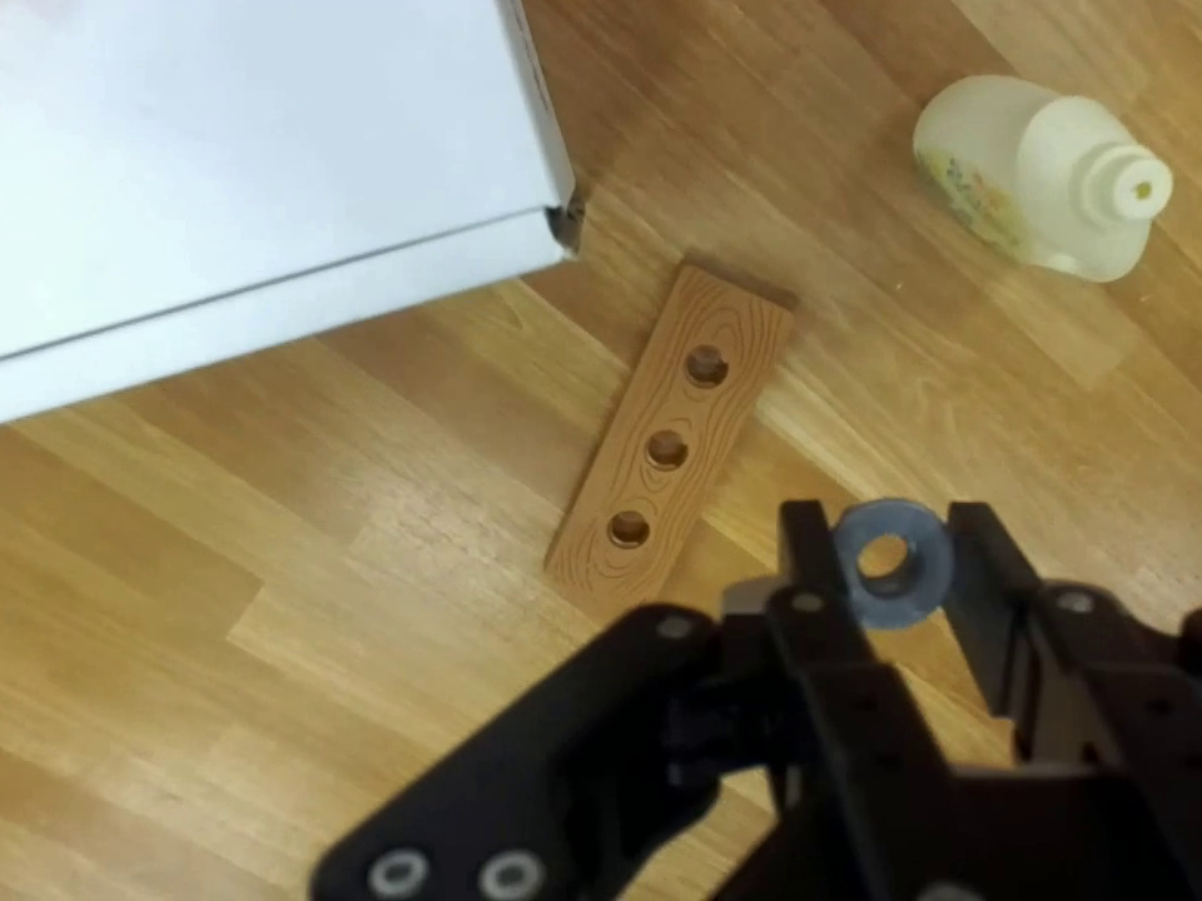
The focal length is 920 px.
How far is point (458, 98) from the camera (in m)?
0.16
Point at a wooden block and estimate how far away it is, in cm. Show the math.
Pixel: (685, 407)
Opposite edges: (587, 611), (742, 284)
Size in pixels = √((742 - 587)² + (611 - 284)²) = 362 px
Physical size ≈ 12.4 cm
Distance = focal length · physical size / size in pixels = 920 · 12.4 / 362 = 31.5 cm
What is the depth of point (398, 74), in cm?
16.0
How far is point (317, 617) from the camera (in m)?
0.31
